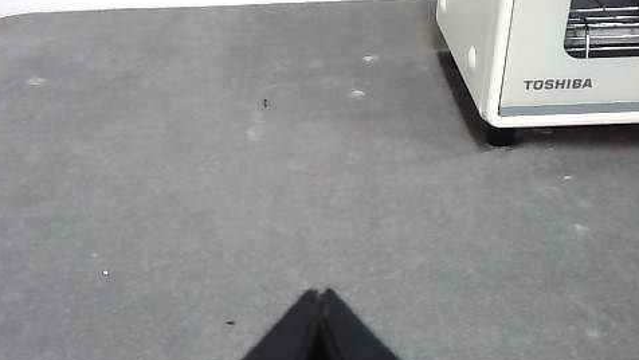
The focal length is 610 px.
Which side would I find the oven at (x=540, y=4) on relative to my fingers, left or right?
right
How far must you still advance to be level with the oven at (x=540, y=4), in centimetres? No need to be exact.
26 centimetres
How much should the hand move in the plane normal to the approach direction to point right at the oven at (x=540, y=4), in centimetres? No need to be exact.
13 centimetres right / 5 centimetres up
